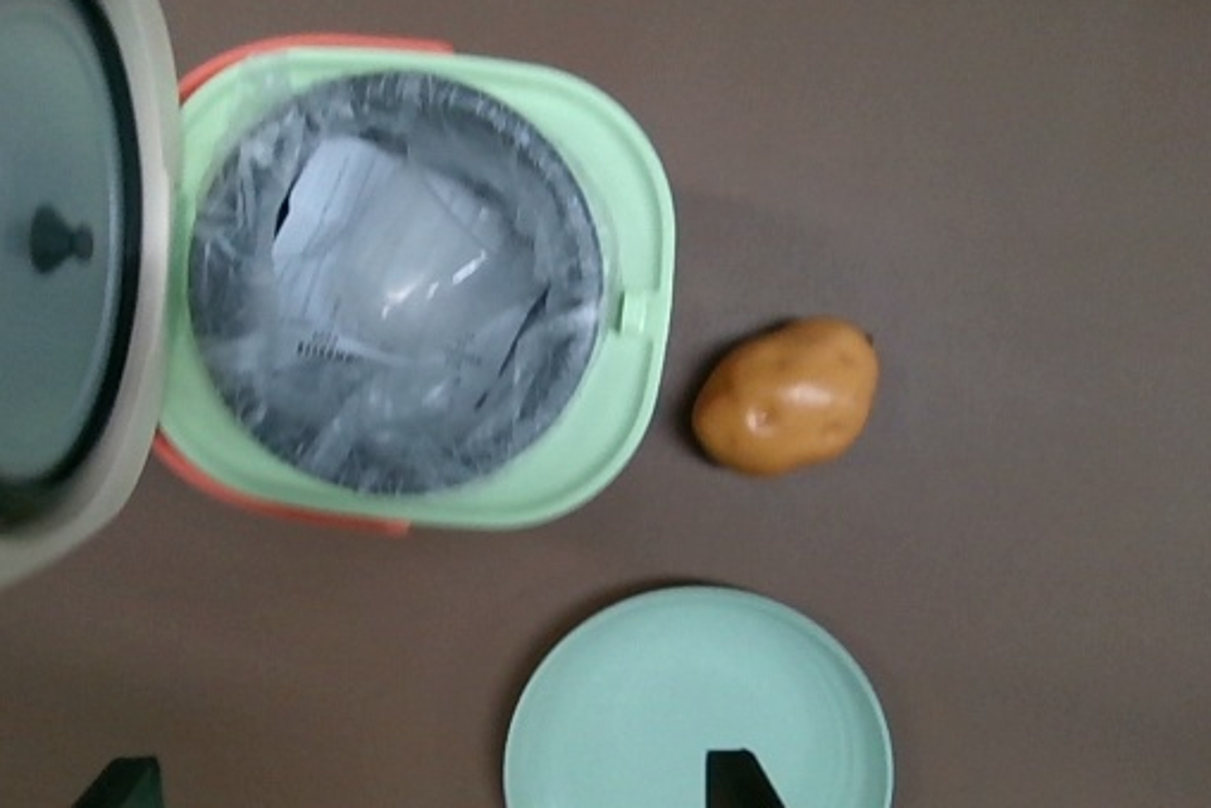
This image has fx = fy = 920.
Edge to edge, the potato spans 6.4 cm.
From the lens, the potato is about 42.3 cm away.
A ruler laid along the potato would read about 9.0 cm.
